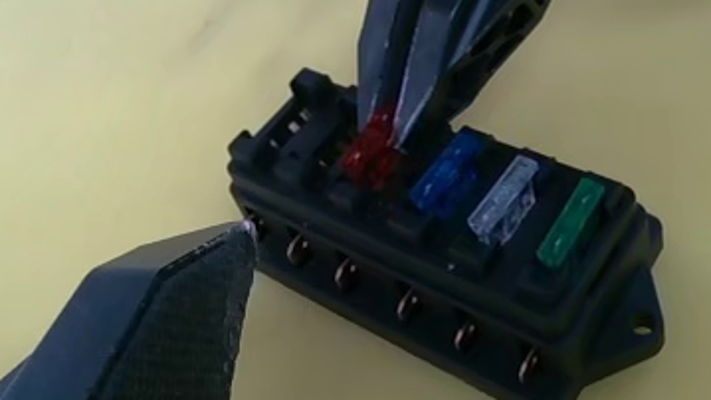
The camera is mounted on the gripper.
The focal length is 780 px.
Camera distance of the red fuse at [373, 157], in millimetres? Along the camera's viewing axis, the red fuse at [373, 157] is 161 millimetres out.
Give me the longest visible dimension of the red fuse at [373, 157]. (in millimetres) At its longest, the red fuse at [373, 157] measures roughly 15 millimetres.
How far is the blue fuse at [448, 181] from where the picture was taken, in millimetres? In this image, the depth of the blue fuse at [448, 181] is roughly 153 millimetres.
